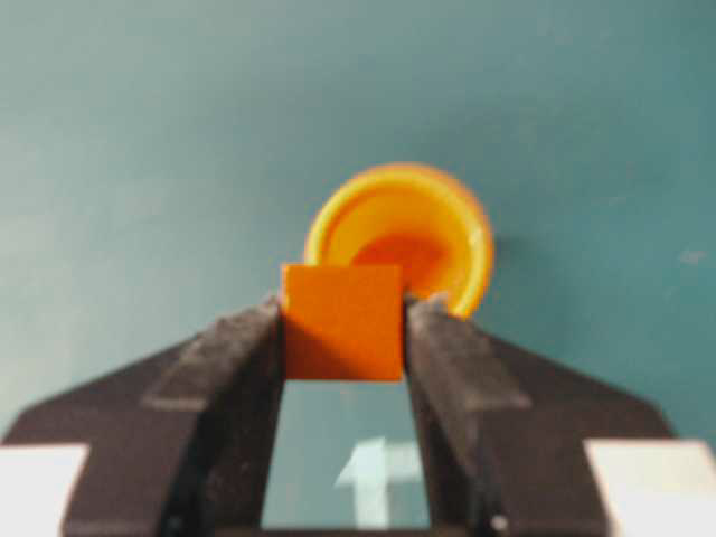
The block located at [341, 321] has a depth from the camera of 145mm.
The camera depth at pixel [81, 336] is 282mm.
Pixel [53, 25] sits 301mm from the camera.
Pixel [452, 324] has a depth from the camera of 125mm.
The camera is separated from pixel [285, 39] by 292mm.
From the lens, pixel [596, 410] is about 84mm away.
The photo places pixel [142, 28] at a depth of 298mm.
The block located at [341, 321] and pixel [142, 28] are 207mm apart.
